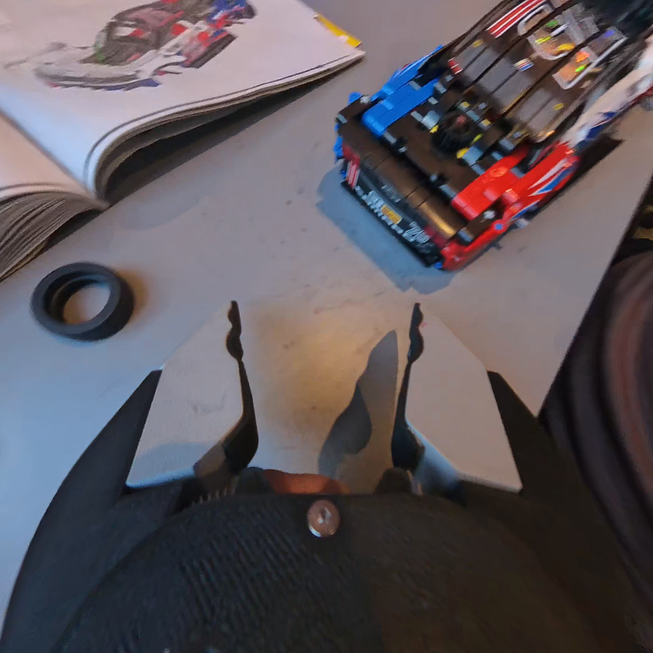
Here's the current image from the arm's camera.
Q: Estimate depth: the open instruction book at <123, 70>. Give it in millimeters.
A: 193 millimeters
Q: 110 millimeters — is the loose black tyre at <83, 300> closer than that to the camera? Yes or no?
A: No
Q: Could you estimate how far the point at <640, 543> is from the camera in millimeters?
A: 196 millimeters
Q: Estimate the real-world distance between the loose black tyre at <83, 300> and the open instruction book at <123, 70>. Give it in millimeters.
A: 169 millimeters
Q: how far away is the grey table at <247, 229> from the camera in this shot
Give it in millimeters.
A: 184 millimeters
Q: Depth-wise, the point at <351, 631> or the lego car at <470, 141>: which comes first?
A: The point at <351, 631>
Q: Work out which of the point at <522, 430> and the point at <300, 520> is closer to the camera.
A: The point at <300, 520>
